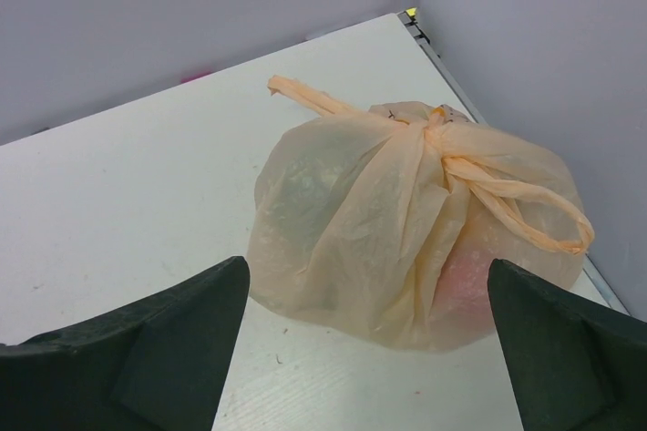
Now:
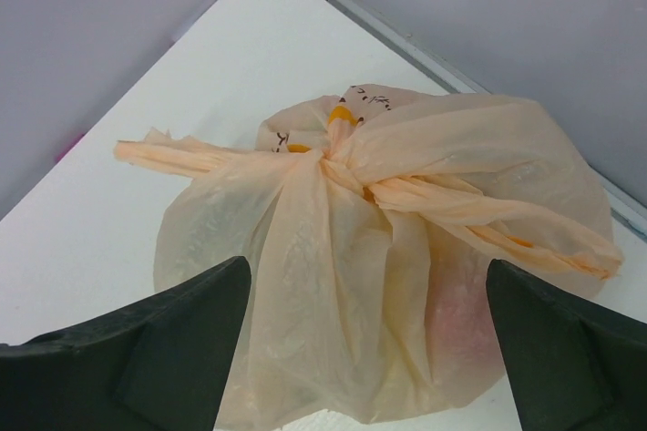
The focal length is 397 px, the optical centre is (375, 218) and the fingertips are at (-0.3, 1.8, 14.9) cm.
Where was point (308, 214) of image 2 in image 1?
[409, 153]
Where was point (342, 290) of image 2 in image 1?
[412, 204]
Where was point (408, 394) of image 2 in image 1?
[407, 322]
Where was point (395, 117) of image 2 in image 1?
[474, 125]
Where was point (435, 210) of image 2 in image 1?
[485, 182]
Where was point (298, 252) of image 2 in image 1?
[392, 173]
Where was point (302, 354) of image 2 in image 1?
[365, 241]
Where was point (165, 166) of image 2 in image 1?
[305, 100]
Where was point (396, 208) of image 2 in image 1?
[460, 175]
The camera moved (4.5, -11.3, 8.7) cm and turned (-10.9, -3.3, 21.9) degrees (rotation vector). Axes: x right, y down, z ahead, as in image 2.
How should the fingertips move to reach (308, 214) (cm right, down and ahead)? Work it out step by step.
In image 1: (409, 153)
Lens distortion: small
With the camera's turn undone = (409, 153) rotated by (10.9, 3.3, -21.9) degrees = (391, 60)
Shift in y = 60 - 214 = -154 px
Pixels from centre = 60 - 218 = -158 px
Depth = (focal length * move down - pixels from centre * move ahead) / shift = (397 * (-11.3) - (-158) * 8.7) / (-154) = (-4486.1 - (-1374.6)) / (-154) = -3111.5 / (-154) = 20.2 cm
Right of the camera = (x - centre x) * depth / focal length = (308 - 375) * 20.2 / 397 = -3.4 cm
Down from the camera = (y - centre y) * depth / focal length = (214 - 218) * 20.2 / 397 = -0.2 cm
Offset = (right, down, depth) - fingertips = (-3.4, -0.2, 20.2) - (-0.3, 1.8, 14.9) = (-3.1, -2.0, 5.3) cm
Between the fingers? no
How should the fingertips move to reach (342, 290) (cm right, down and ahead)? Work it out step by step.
In image 1: (412, 204)
Lens distortion: small
With the camera's turn undone = (412, 204) rotated by (10.9, 3.3, -21.9) degrees = (413, 111)
Shift in y = 111 - 290 = -179 px
Pixels from centre = 111 - 218 = -107 px
Depth = (focal length * move down - pixels from centre * move ahead) / shift = (397 * (-11.3) - (-107) * 8.7) / (-179) = (-4486.1 - (-930.9)) / (-179) = -3555.2 / (-179) = 19.9 cm
Right of the camera = (x - centre x) * depth / focal length = (342 - 375) * 19.9 / 397 = -1.7 cm
Down from the camera = (y - centre y) * depth / focal length = (290 - 218) * 19.9 / 397 = 3.6 cm
Offset = (right, down, depth) - fingertips = (-1.7, 3.6, 19.9) - (-0.3, 1.8, 14.9) = (-1.4, 1.8, 5.0) cm
Between the fingers? no
